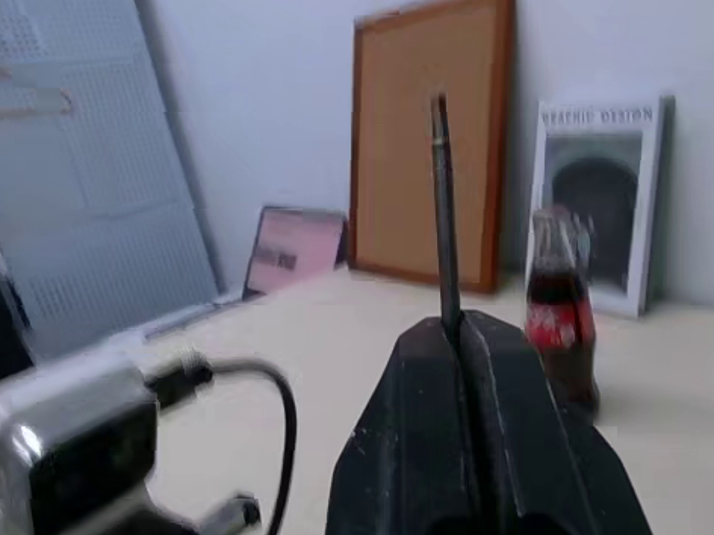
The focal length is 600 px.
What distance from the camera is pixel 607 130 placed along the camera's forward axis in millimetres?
654

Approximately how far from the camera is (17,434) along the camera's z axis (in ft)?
0.54

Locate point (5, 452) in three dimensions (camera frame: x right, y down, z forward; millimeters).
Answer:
(-95, 50, 165)

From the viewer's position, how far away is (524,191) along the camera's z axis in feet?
2.58

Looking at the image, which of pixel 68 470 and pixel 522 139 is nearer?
pixel 68 470

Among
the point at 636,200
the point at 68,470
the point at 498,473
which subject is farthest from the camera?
the point at 636,200

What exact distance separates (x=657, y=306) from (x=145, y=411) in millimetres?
632

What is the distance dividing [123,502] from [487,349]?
163 millimetres

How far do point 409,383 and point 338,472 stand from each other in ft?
0.05

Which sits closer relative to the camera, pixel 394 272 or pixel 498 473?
pixel 498 473

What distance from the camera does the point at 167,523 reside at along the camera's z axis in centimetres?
20.4

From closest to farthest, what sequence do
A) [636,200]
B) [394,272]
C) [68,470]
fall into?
[68,470]
[636,200]
[394,272]

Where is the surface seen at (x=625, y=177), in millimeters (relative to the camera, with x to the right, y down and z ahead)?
(294, -99, 639)

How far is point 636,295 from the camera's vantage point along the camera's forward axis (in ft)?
2.09

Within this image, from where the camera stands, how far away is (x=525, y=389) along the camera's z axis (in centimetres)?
7.0

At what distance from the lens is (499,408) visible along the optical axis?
0.220ft

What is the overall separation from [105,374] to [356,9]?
85.8 cm

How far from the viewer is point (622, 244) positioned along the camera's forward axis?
0.65 metres

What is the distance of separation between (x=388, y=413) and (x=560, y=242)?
39.9cm

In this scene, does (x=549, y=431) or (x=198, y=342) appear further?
(x=198, y=342)

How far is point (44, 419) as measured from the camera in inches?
6.69

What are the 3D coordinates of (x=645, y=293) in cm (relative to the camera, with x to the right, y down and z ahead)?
(31.6, 2.9, 63.4)

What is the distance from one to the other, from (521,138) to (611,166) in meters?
0.15
